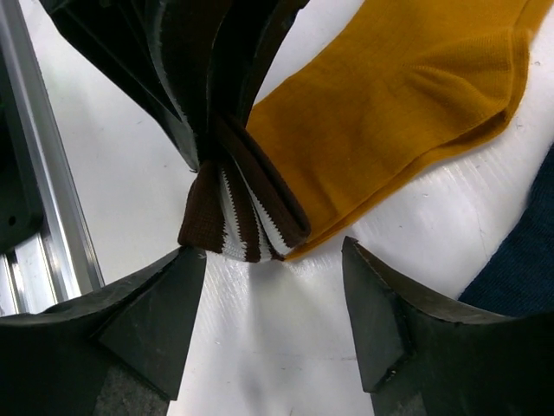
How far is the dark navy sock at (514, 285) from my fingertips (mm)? 103 mm
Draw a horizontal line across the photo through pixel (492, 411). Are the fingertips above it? yes
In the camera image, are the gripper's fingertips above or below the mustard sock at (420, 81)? below
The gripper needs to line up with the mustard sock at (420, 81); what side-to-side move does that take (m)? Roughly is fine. 0.07 m right
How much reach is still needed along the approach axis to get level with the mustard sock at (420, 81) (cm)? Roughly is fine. 8 cm
